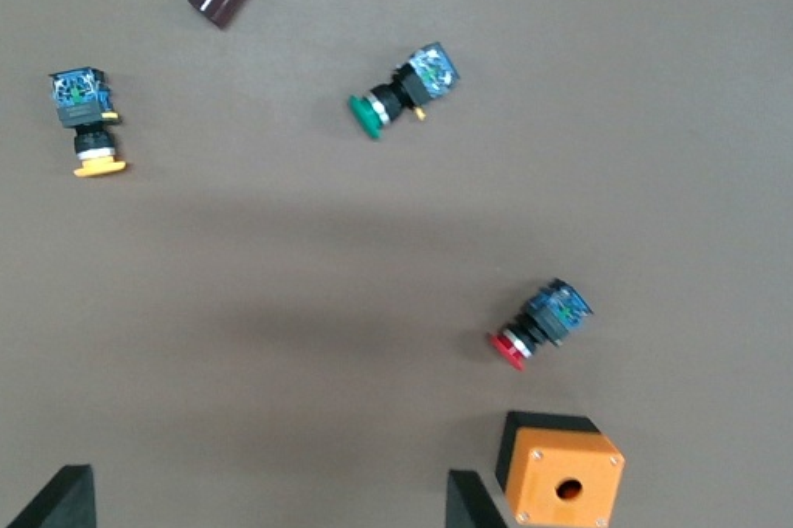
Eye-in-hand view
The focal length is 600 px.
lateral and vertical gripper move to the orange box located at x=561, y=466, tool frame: Right: 213 mm and down: 141 mm
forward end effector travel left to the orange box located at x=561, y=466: 304 mm
